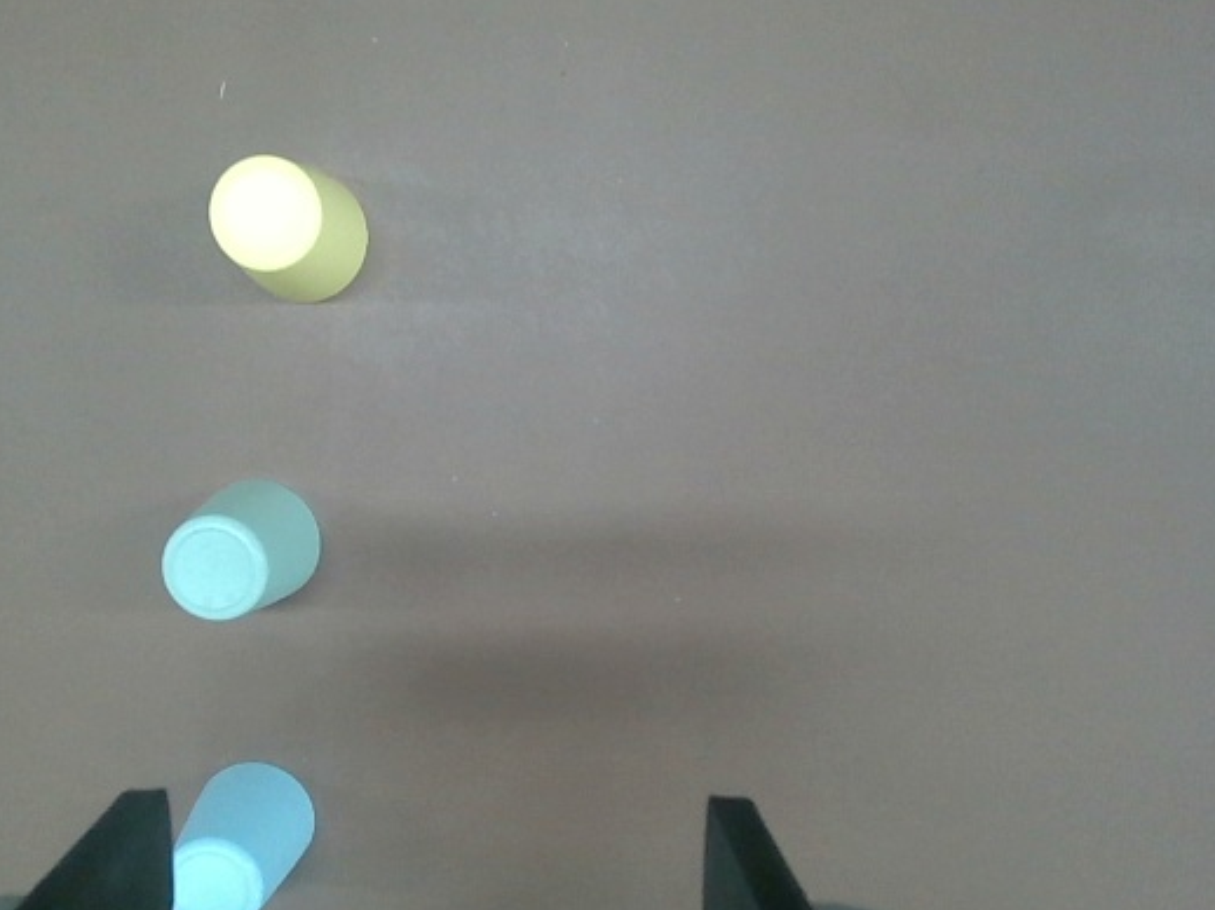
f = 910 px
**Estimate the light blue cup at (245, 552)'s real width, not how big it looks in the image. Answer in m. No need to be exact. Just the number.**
0.06

